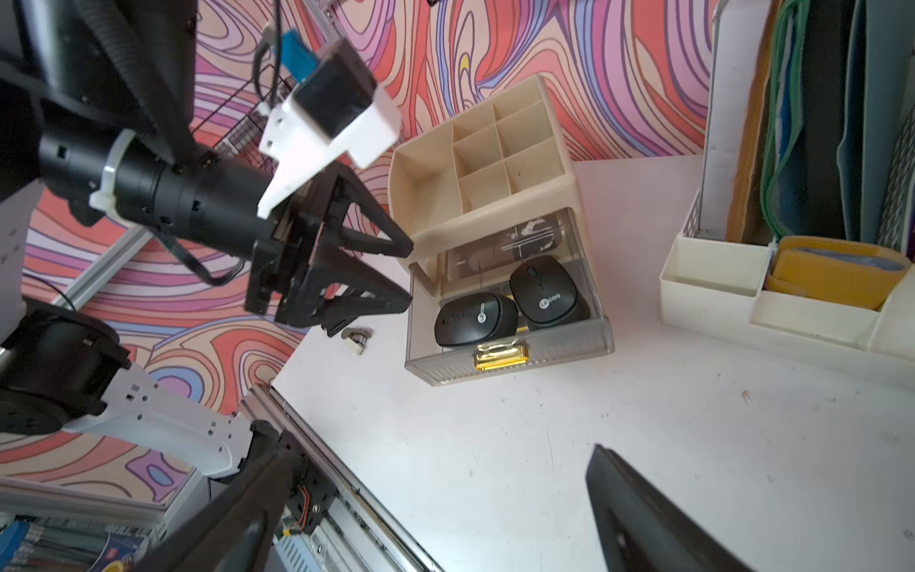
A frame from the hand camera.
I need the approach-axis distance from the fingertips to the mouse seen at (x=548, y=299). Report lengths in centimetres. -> Approximately 21.7 centimetres
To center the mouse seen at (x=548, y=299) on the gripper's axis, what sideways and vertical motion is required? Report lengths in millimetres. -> Right 103 millimetres / down 66 millimetres
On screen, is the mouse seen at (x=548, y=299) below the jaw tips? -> No
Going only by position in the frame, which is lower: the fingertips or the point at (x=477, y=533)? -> The point at (x=477, y=533)
